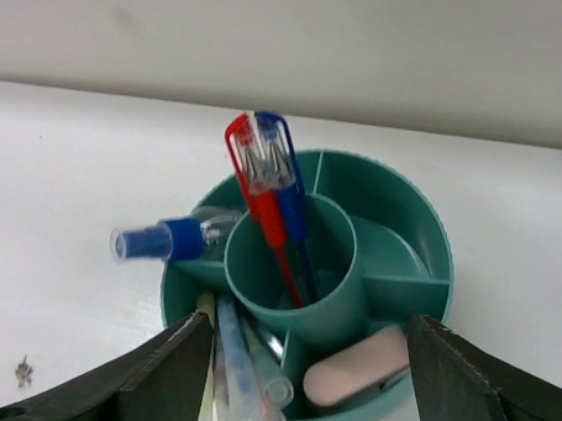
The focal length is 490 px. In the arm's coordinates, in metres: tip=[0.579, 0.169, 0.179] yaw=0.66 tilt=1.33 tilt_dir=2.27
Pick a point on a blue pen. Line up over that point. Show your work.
Blue pen: at (290, 191)
Spot straight below the gripper: (344, 392)
Error right in the picture ≈ -0.014 m
Error up in the picture ≈ 0.077 m
Picture right, in the arm's axes = (cos(yaw), sin(yaw)) = (cos(0.66), sin(0.66)) = (0.790, 0.613)
Picture up, in the arm's axes = (-sin(yaw), cos(yaw)) = (-0.613, 0.790)
Move = error right × picture right + error up × picture up = -0.014 × (0.790, 0.613) + 0.077 × (-0.613, 0.790) = (-0.058, 0.052) m
Goal = tip + move = (0.579, 0.169) + (-0.058, 0.052) = (0.521, 0.221) m
Distance to move = √((-0.058)² + 0.052²) = 0.078 m
Lined up already (within 0.02 m)? 0.078 ≥ 0.02, so no
